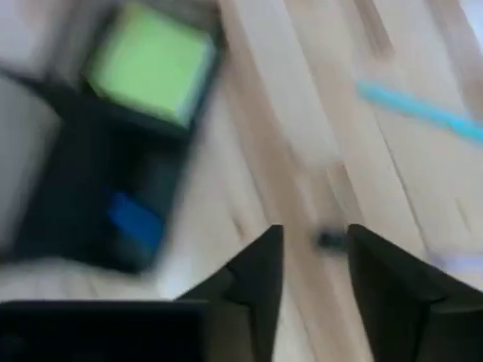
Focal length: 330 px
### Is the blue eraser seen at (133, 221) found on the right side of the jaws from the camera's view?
No

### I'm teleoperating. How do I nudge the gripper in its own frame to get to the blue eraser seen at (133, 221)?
Left: 4.9 in; down: 2.0 in; forward: 4.6 in

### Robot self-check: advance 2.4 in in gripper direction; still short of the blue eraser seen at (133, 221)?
Yes

